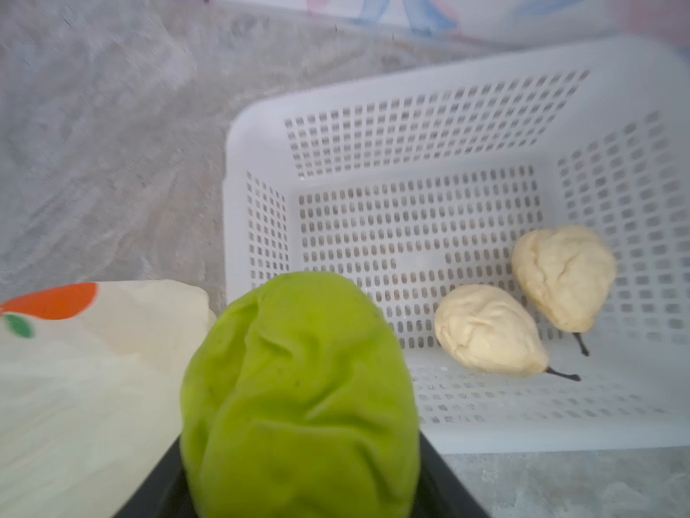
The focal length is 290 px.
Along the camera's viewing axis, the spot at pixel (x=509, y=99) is 27.8 centimeters out.
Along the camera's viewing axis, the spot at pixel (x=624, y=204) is 26.8 centimeters out.
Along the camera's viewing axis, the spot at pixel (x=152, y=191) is 34.4 centimeters out.
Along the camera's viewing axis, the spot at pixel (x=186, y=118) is 35.7 centimeters out.
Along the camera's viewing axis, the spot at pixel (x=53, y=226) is 33.5 centimeters out.
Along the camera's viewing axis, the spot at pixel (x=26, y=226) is 33.5 centimeters out.
